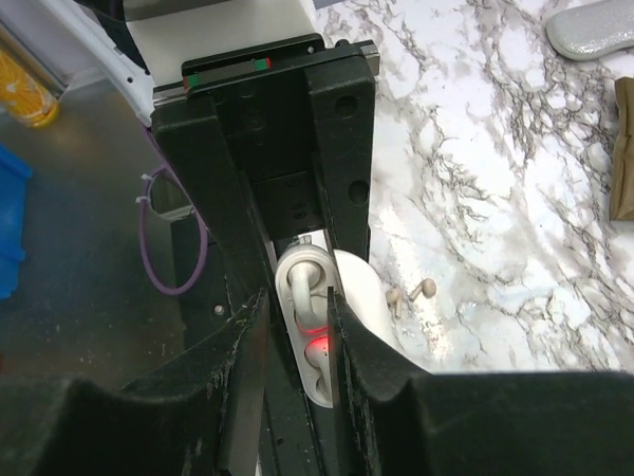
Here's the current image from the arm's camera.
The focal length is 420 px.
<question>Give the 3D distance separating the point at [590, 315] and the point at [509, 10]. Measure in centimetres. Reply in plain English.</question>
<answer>I get 44.1 cm.</answer>
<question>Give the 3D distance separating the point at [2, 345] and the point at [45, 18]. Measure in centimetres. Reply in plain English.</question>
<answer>I get 47.1 cm.</answer>
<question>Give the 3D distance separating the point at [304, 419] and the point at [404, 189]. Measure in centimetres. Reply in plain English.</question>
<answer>I get 28.7 cm.</answer>
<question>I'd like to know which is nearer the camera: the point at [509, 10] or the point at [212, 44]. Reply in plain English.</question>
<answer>The point at [212, 44], by the look of it.</answer>
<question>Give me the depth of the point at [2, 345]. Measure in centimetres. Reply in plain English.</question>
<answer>51.5 cm from the camera.</answer>
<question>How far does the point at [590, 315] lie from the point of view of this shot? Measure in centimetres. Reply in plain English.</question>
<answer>The depth is 42.0 cm.</answer>
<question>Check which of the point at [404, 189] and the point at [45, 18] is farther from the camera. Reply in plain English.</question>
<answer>The point at [45, 18] is the more distant one.</answer>
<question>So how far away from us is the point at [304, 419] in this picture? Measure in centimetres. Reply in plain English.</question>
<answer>The depth is 42.7 cm.</answer>
